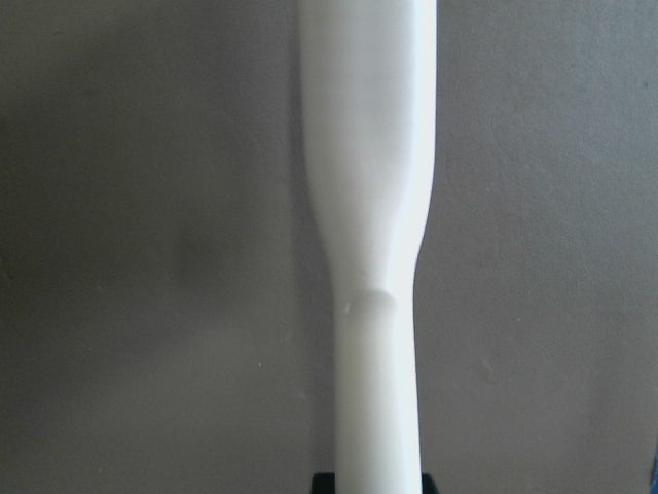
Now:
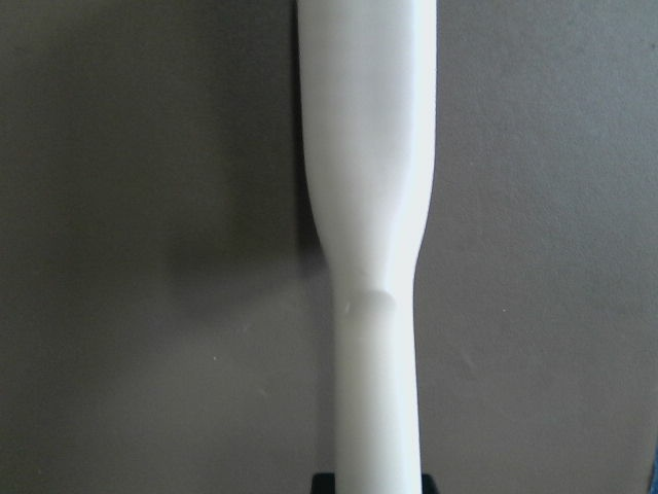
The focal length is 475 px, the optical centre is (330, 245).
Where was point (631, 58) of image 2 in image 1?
[627, 95]
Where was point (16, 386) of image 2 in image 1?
[78, 392]
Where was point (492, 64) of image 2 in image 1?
[505, 102]
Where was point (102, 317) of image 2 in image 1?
[157, 329]
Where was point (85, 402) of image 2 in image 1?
[141, 407]
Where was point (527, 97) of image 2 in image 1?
[536, 130]
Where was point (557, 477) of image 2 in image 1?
[569, 471]
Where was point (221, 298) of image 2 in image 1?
[265, 311]
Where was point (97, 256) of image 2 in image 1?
[153, 274]
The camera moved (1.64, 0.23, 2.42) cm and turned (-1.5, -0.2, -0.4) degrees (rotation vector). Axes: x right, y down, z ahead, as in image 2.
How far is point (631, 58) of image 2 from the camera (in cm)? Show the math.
Same point in image 1: (627, 95)
Lens distortion: small
With the camera's turn undone = (627, 95) rotated by (1.5, 0.2, 0.4) degrees = (633, 83)
Parallax in y = 83 − 58 = 25 px
Pixels from centre = 83 − 245 = -162 px
Depth = (focal length × move down − pixels from centre × move ahead) ÷ parallax = (475 × 0.23 − (-162) × 2.42) ÷ 25 = (109.25 − (-392.04)) ÷ 25 = 501.29 ÷ 25 = 20.1 cm
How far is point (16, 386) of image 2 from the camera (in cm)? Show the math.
Same point in image 1: (78, 392)
Lens distortion: small
With the camera's turn undone = (78, 392) rotated by (1.5, 0.2, 0.4) degrees = (81, 376)
Parallax in x = 81 − 16 = 65 px
Pixels from centre = 81 − 330 = -249 px
Depth = (focal length × move right − pixels from centre × move ahead) ÷ parallax = (475 × 1.64 − (-249) × 2.42) ÷ 65 = (779 − (-602.58)) ÷ 65 = 1381.58 ÷ 65 = 21.3 cm
